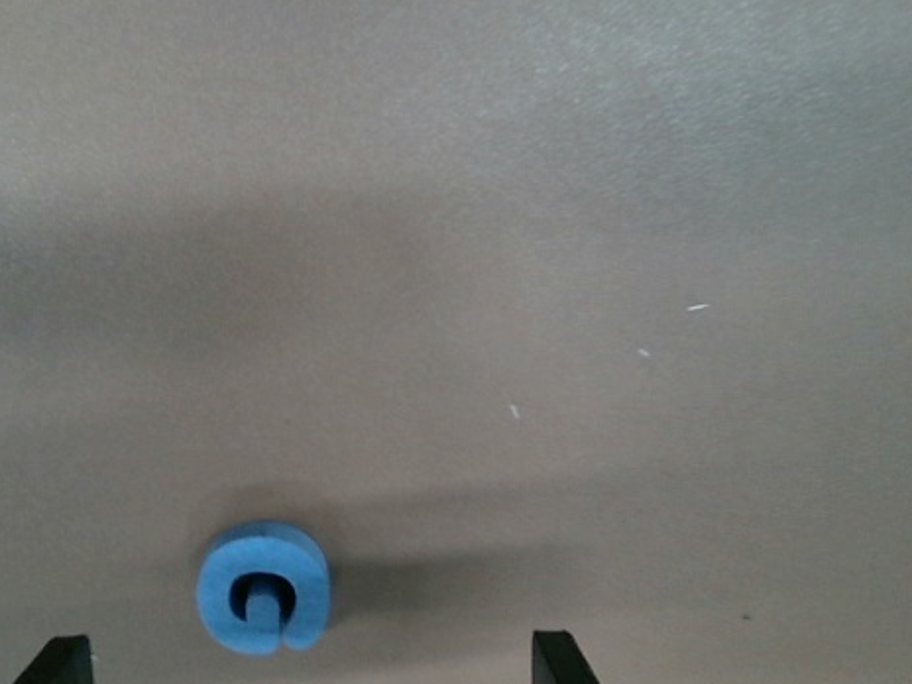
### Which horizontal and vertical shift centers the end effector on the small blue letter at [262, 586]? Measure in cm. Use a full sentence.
Centering the claw on the small blue letter at [262, 586] means moving it 1.3 centimeters left and 0.6 centimeters up.

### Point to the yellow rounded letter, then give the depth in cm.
I don't see a yellow rounded letter.

